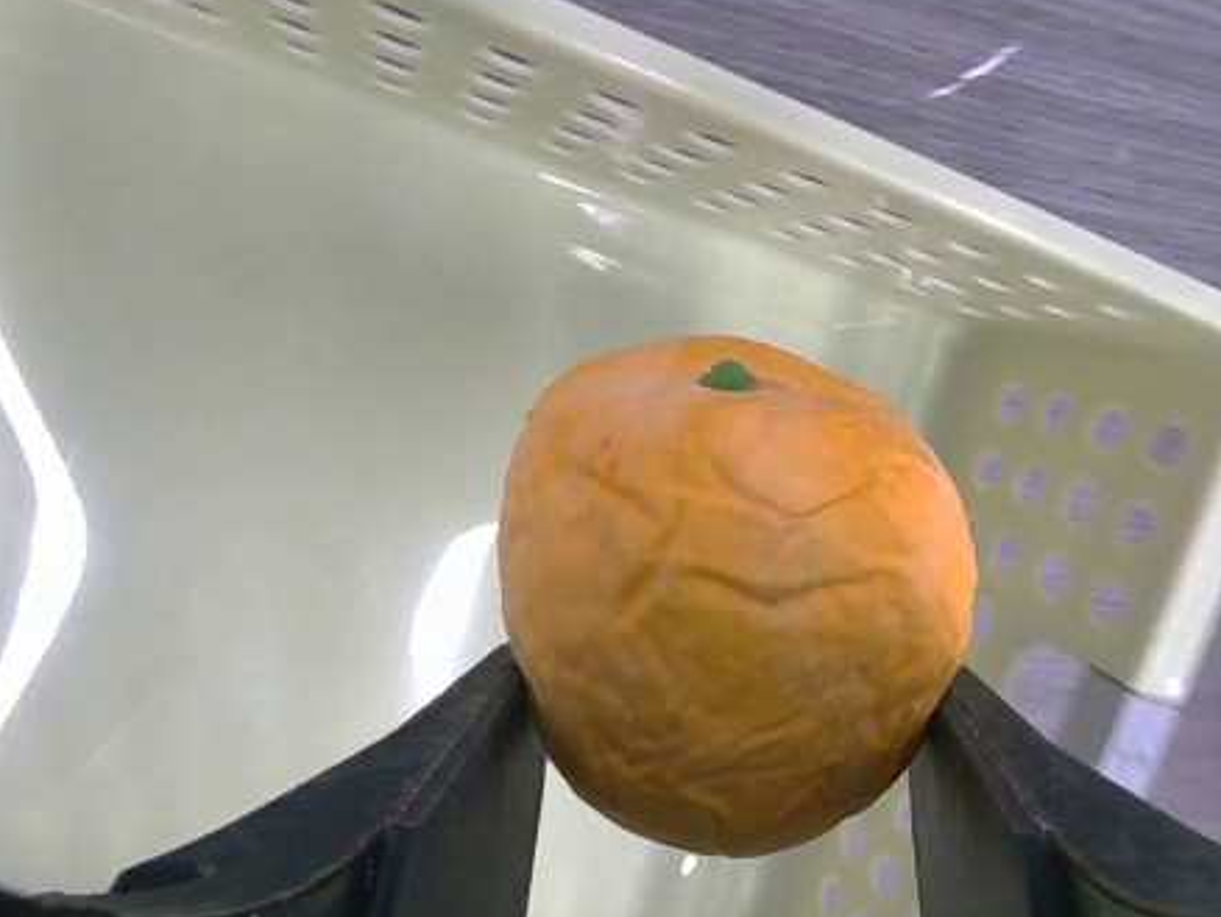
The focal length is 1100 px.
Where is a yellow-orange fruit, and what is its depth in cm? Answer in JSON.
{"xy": [737, 550], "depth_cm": 10.5}
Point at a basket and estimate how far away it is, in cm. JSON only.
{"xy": [246, 196], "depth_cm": 19.9}
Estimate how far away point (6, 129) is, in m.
0.186
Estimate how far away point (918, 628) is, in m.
0.112
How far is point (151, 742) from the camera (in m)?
0.219
